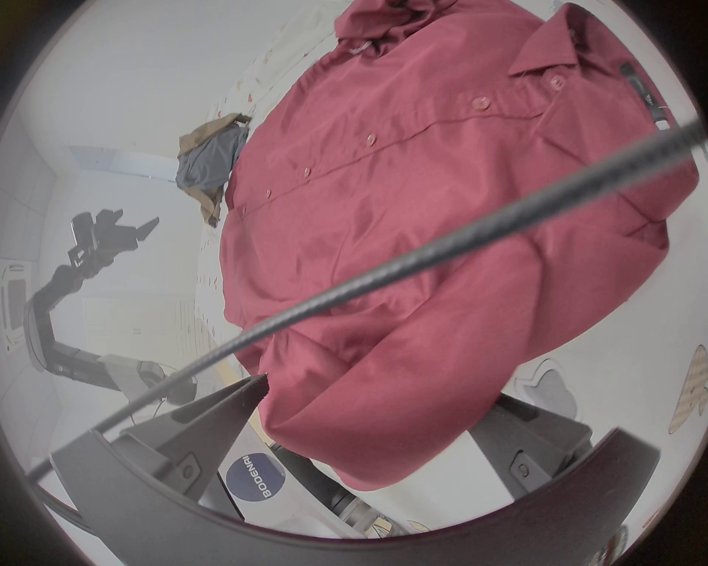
**how far away is the spot at (422, 175) from the spot at (195, 349)
Report lengths in cm. Round it.**
302

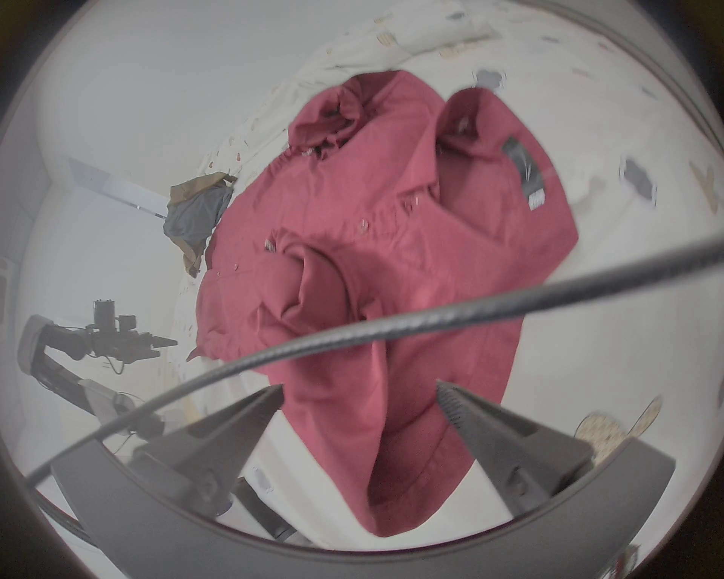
**how far away is the spot at (198, 170) from the spot at (457, 244)
Report lengths in cm. Round it.**
168

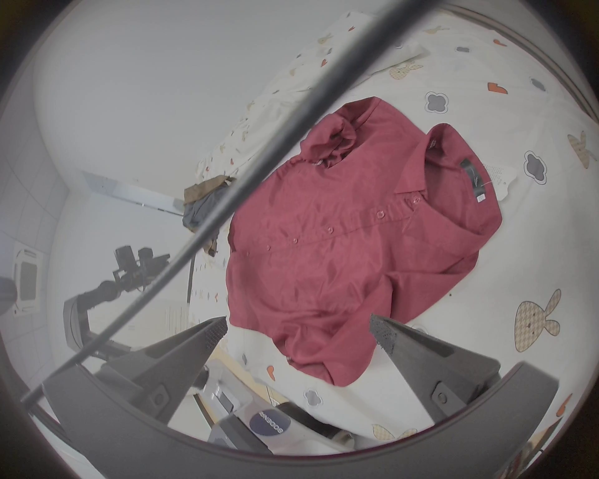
**how far away is the spot at (389, 303) from the spot at (271, 273)
Report lengths in cm. Round it.**
28

